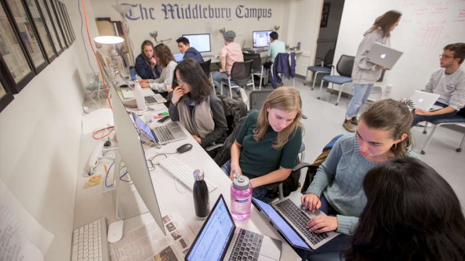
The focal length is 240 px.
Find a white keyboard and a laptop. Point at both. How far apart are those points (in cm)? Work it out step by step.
White keyboard: pixel (183, 172), depth: about 124.4 cm
Laptop: pixel (294, 222), depth: about 104.4 cm
Offset across the image: about 54.9 cm
Depth offset = 124.4 - 104.4 = 20.0 cm
Straight-line distance = sqrt(offset across the image^2 + depth offset^2) = sqrt(54.9^2 + 20.0^2) = 58.4 cm
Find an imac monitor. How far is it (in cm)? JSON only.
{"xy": [134, 170], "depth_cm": 87.5}
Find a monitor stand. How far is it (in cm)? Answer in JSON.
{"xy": [125, 194], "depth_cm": 112.3}
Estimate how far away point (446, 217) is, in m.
0.663
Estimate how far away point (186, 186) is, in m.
1.164
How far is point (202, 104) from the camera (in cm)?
170.9
